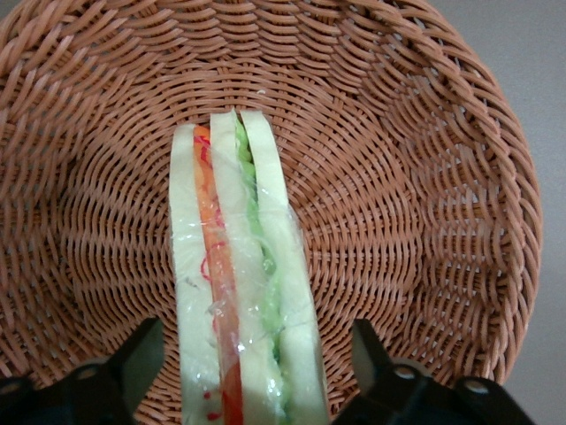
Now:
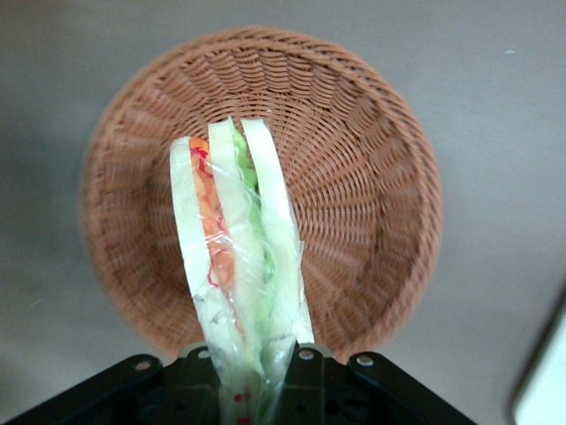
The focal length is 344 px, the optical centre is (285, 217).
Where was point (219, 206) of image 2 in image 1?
moved
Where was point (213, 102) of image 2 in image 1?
[173, 72]
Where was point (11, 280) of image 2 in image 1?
out of view
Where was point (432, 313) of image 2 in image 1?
hidden
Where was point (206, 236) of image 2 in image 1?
moved
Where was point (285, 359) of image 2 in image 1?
moved
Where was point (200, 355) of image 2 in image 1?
on the gripper
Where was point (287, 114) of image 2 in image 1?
[291, 99]
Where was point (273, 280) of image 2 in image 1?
moved
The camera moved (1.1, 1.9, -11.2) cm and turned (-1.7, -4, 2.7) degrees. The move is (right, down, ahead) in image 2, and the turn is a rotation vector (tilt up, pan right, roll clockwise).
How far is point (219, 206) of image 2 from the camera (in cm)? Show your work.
Same point in image 1: it moved, so can't triangulate
Depth by eye ≈ 13.7 cm
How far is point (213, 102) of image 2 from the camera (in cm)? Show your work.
Same point in image 1: (173, 72)
Lens distortion: small
With the camera's turn undone = (173, 72) rotated by (1.7, 4, -2.7) degrees = (191, 68)
Parallax in y = 68 − 102 = -34 px
Pixels from centre = 68 − 217 = -149 px
Depth = (focal length × move down − pixels from centre × move ahead) / parallax = (344 × 1.9 − (-149) × (-11.2)) / (-34) = (653.6 − 1668.8) / (-34) = -1015.2 / (-34) = 29.9 cm
